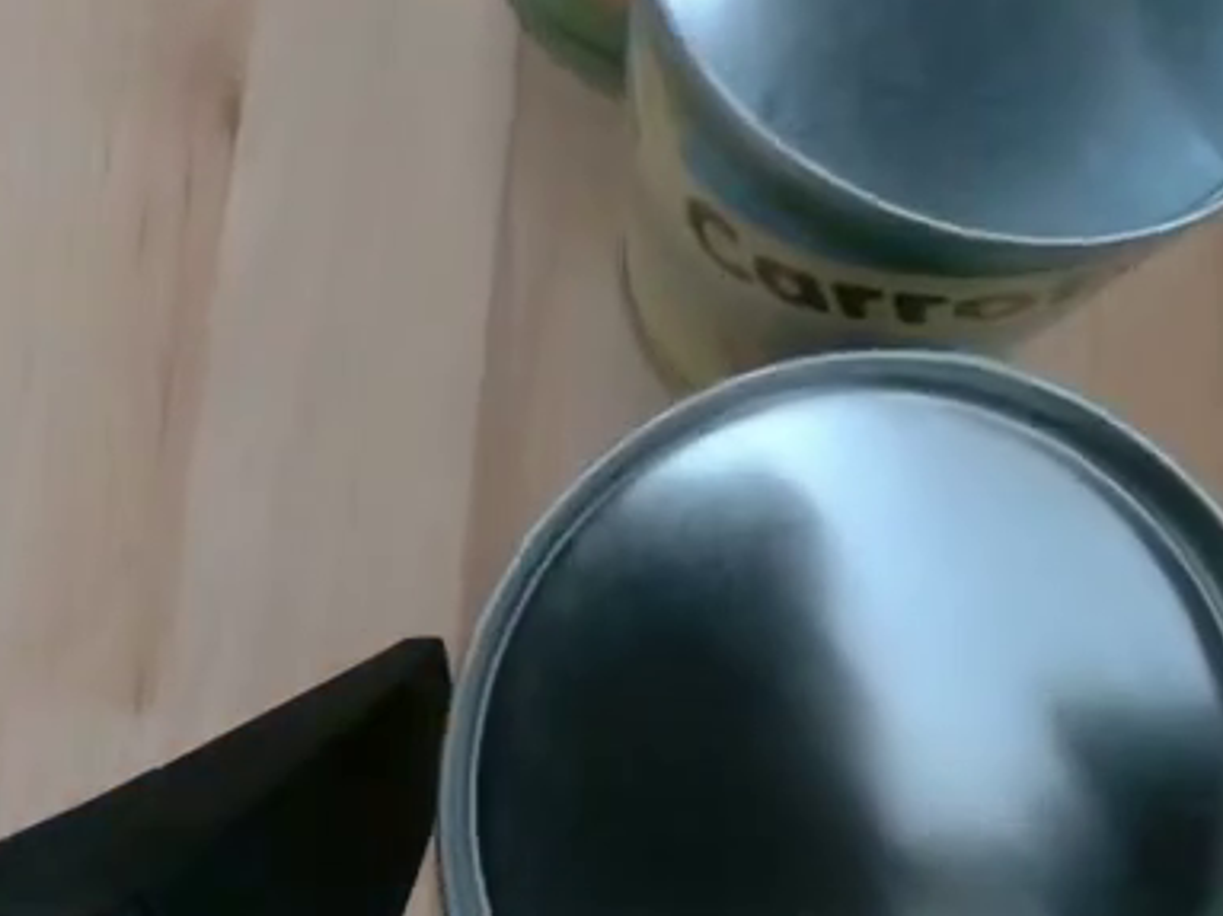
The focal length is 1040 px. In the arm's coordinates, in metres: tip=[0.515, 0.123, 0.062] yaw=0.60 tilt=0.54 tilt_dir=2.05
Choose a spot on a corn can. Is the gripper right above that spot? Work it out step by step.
Corn can: at (981, 110)
Going straight down, the gripper lands at: (818, 676)
Error right in the picture: about 0.009 m
Error up in the picture: about 0.047 m
Picture right, in the arm's axes = (cos(yaw), sin(yaw)) = (cos(0.60), sin(0.60)) = (0.825, 0.565)
Picture up, in the arm's axes = (-sin(yaw), cos(yaw)) = (-0.565, 0.825)
Move = error right * picture right + error up * picture up = 0.009 * (0.825, 0.565) + 0.047 * (-0.565, 0.825) = (-0.019, 0.044) m
Goal = tip + move = (0.515, 0.123) + (-0.019, 0.044) = (0.496, 0.167) m
Distance to move = sqrt((-0.019)^2 + 0.044^2) = 0.048 m
Lined up (within 0.02 m)? 0.048 >= 0.02, so no
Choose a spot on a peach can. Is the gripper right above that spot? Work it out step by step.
Peach can: at (882, 780)
Going straight down, the gripper lands at: (818, 676)
Error right in the picture: about -0.001 m
Error up in the picture: about -0.007 m
Picture right, in the arm's axes = (cos(yaw), sin(yaw)) = (cos(0.60), sin(0.60)) = (0.825, 0.565)
Picture up, in the arm's axes = (-sin(yaw), cos(yaw)) = (-0.565, 0.825)
Move = error right * picture right + error up * picture up = -0.001 * (0.825, 0.565) + (-0.007) * (-0.565, 0.825) = (0.003, -0.006) m
Goal = tip + move = (0.515, 0.123) + (0.003, -0.006) = (0.518, 0.117) m
Distance to move = sqrt(0.003^2 + (-0.006)^2) = 0.007 m
Lined up (within 0.02 m)? 0.007 < 0.02, so yes
